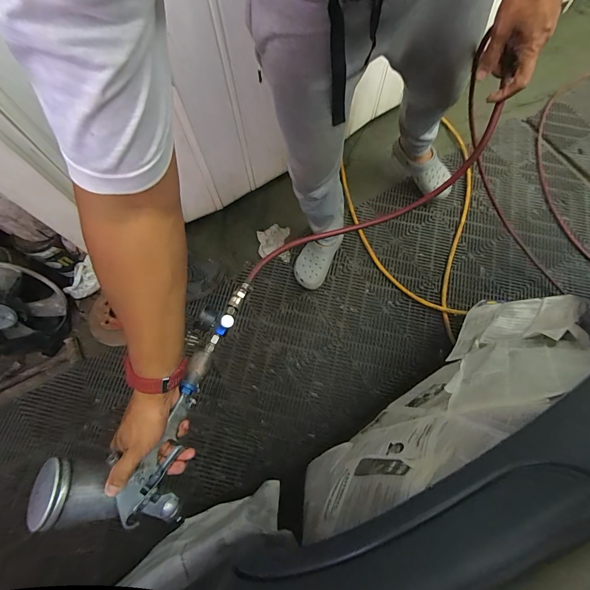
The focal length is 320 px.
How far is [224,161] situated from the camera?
1.017 m

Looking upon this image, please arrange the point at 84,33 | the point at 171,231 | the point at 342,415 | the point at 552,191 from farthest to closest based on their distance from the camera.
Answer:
the point at 552,191 > the point at 342,415 > the point at 171,231 > the point at 84,33

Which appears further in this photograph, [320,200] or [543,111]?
[543,111]

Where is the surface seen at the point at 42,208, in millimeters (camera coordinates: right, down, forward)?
(-573, -197, 726)

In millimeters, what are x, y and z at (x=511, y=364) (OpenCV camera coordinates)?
(398, 127, 589)

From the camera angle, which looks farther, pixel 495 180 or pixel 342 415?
pixel 495 180

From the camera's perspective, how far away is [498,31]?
0.430 m

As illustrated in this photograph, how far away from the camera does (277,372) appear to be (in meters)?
1.086

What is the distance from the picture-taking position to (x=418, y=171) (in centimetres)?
120.0

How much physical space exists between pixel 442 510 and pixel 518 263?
3.961 feet

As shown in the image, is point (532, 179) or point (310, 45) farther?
point (532, 179)

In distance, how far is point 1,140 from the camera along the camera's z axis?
2.002 ft

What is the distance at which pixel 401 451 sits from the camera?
520 millimetres

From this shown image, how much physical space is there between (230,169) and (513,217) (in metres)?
1.099

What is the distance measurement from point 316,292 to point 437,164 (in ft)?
2.127

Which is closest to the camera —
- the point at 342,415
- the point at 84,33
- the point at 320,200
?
the point at 84,33

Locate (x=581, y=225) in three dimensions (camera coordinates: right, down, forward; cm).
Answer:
(110.9, -26.8, 124.1)

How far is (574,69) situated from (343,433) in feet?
6.114

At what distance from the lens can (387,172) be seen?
1373 mm

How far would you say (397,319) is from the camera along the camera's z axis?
1.141 m

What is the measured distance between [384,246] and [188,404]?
38.06 inches

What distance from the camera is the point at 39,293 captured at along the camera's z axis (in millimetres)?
1029

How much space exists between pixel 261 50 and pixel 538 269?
1.186 meters
